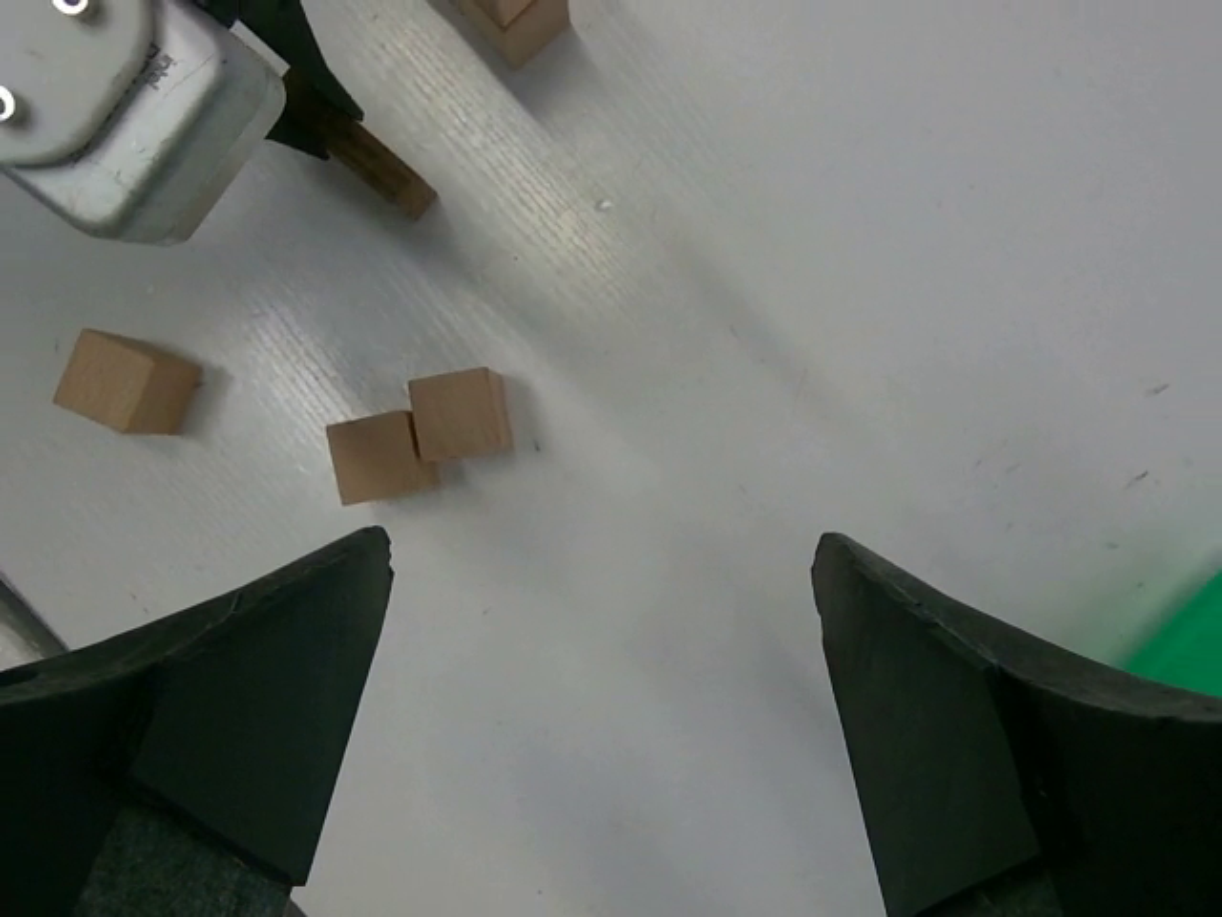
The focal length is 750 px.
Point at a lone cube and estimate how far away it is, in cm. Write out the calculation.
Position in the image: (125, 379)
Edge pixels: (111, 429), (146, 342)
Apparent size = √((146 - 111)² + (429 - 342)²) = 94 px
True size ≈ 3.4 cm
Depth = focal length × true size / apparent size = 750 × 3.4 / 94 = 27.1 cm
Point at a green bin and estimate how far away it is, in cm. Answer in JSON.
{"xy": [1184, 640], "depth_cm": 26.8}
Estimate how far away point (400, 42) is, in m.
0.295
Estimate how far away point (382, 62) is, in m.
0.295
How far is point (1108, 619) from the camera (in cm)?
30.0
